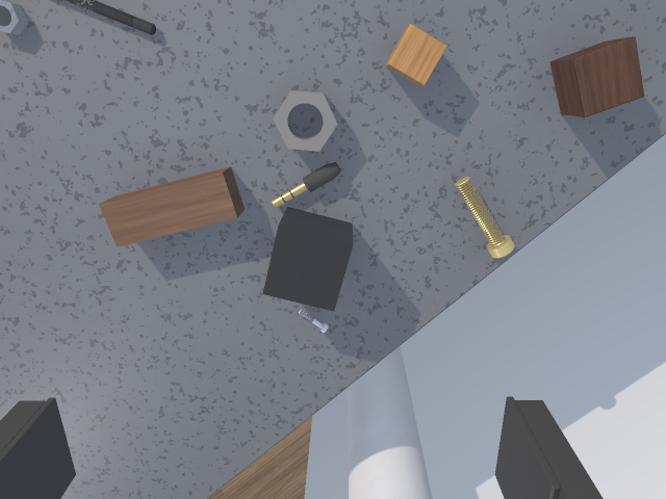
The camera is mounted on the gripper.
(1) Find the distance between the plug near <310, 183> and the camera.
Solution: approximately 13.6 in
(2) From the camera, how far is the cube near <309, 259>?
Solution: approximately 12.7 in
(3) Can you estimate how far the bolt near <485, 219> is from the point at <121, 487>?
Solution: approximately 16.7 in
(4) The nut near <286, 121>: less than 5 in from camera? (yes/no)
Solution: no
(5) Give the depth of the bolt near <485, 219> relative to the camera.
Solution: approximately 13.7 in
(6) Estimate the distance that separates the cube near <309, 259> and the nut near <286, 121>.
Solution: approximately 3.8 in
